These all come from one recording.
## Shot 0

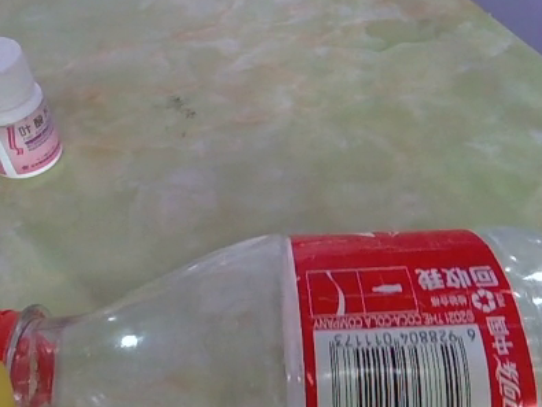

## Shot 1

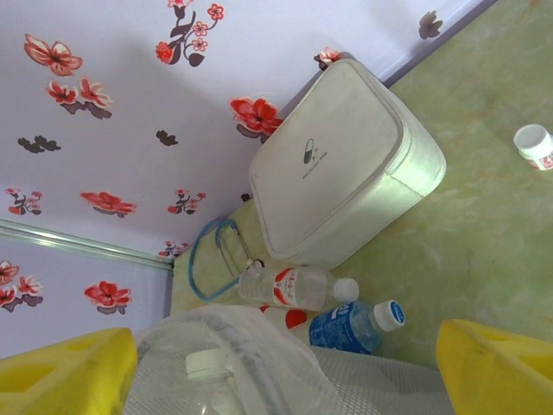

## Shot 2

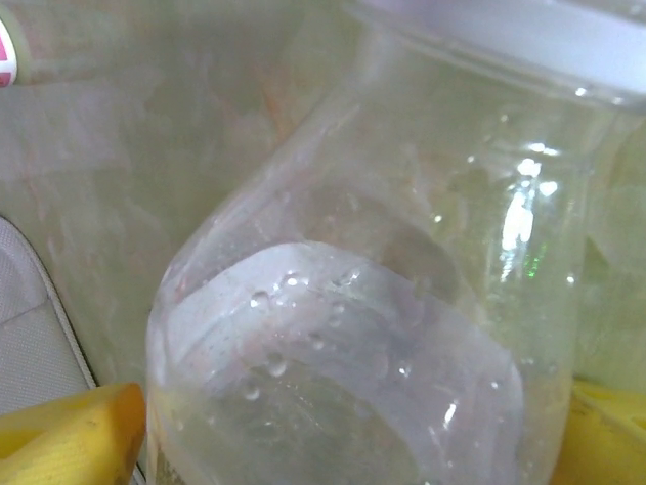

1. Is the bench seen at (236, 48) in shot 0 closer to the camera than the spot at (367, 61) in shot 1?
yes
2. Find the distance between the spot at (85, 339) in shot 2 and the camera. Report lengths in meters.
0.226 meters
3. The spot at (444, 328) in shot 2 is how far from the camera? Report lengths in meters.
0.090 meters
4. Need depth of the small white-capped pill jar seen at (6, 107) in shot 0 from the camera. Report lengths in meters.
0.189 meters
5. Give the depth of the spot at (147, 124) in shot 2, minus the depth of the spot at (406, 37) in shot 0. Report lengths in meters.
-0.160 meters
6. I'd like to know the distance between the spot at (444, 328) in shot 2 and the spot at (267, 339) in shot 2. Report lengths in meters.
0.041 meters
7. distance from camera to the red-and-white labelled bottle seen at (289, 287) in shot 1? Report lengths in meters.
0.473 meters
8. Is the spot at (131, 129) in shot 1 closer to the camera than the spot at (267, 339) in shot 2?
no
